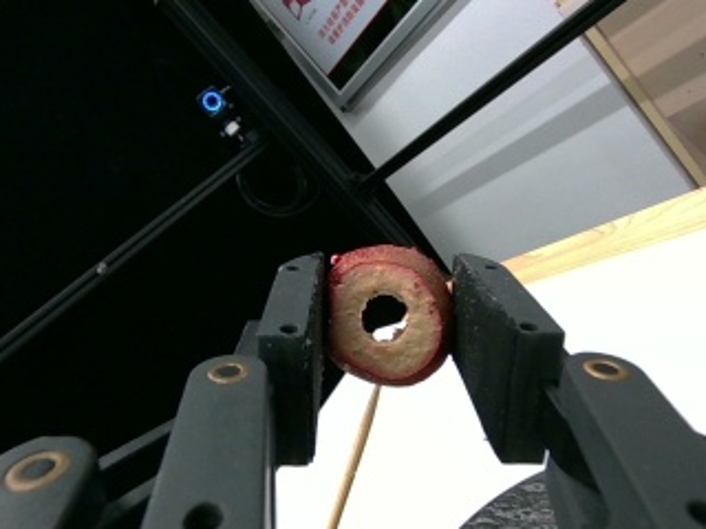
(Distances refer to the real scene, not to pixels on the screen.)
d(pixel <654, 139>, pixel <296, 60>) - 1.1 metres
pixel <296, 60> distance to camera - 1.6 metres
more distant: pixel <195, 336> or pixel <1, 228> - pixel <195, 336>
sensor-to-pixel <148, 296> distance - 1.2 metres
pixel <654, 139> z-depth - 1.3 metres
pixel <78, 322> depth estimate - 1.1 metres
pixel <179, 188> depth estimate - 1.3 metres
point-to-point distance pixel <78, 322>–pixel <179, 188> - 0.4 metres
